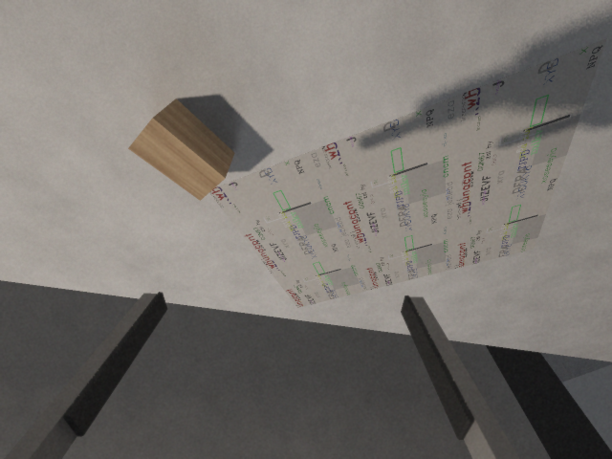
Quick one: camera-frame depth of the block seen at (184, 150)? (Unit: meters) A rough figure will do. 0.16
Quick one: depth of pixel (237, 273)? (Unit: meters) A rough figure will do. 0.30
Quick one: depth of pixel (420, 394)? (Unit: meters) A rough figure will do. 0.68
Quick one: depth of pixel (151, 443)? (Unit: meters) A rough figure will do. 0.44
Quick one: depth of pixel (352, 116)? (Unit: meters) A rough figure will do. 0.18
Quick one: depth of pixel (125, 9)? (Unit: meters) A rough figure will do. 0.14
